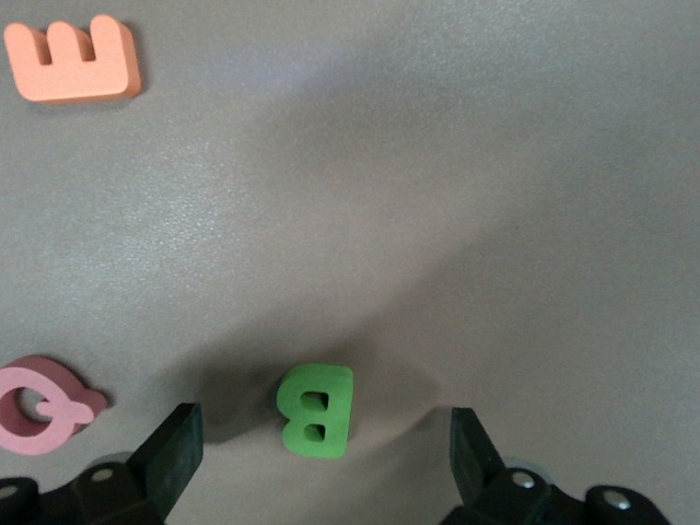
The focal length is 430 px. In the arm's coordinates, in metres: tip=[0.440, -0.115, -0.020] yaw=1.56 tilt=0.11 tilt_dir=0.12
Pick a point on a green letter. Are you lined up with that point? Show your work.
Green letter: pixel (314, 394)
Going straight down, the gripper lands at: (326, 427)
Offset right in the picture ≈ -0.003 m
Offset up in the picture ≈ 0.022 m
Picture right, in the arm's axes = (cos(yaw), sin(yaw)) = (cos(1.56), sin(1.56)) = (0.011, 1.000)
Picture up, in the arm's axes = (-sin(yaw), cos(yaw)) = (-1.000, 0.011)
Move = offset right × picture right + offset up × picture up = -0.003 × (0.011, 1.000) + 0.022 × (-1.000, 0.011) = (-0.022, -0.003) m
Target = tip + move = (0.440, -0.115) + (-0.022, -0.003) = (0.418, -0.118) m
Distance to move = √((-0.022)² + (-0.003)²) = 0.022 m
Lined up (within 0.02 m)? 0.022 ≥ 0.02, so no
